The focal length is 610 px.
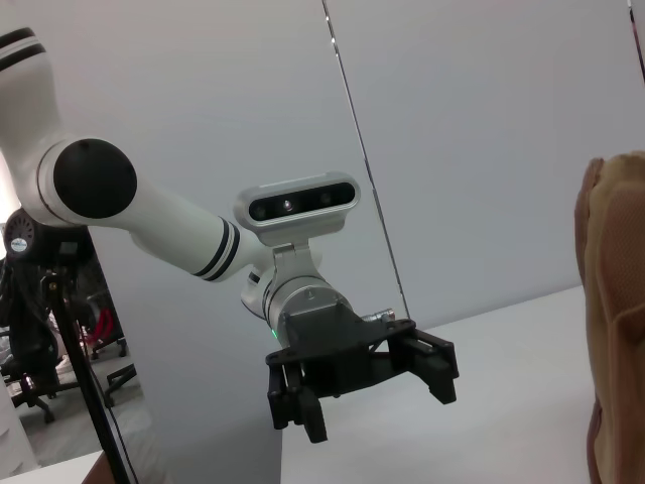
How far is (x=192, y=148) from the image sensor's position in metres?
0.83

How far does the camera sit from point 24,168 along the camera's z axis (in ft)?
1.46

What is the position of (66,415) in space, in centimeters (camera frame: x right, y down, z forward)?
(-137.3, 89.9, 321.4)

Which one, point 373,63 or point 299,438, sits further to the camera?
point 373,63

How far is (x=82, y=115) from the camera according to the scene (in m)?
0.81

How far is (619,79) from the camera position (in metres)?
0.85

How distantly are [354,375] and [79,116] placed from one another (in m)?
0.62

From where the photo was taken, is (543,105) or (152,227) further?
(543,105)

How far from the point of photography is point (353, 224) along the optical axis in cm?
85.4

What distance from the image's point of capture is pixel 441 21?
829mm

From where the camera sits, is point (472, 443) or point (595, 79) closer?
point (472, 443)

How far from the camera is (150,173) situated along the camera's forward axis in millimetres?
826

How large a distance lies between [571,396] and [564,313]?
249 millimetres

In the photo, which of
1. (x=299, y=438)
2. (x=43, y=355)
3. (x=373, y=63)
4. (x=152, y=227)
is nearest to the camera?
(x=152, y=227)

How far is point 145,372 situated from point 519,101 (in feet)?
2.11

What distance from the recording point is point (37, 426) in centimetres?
316.4

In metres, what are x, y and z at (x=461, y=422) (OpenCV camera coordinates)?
(0.121, 0.165, 0.565)

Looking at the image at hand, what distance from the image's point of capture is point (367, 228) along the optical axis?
2.806ft

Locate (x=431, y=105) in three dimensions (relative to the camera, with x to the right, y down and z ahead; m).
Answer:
(0.141, -0.190, 0.841)

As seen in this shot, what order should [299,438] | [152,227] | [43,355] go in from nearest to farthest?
1. [152,227]
2. [299,438]
3. [43,355]

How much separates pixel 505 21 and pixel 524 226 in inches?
11.07

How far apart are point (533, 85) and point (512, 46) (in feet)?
0.20

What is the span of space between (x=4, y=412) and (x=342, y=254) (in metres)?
1.80
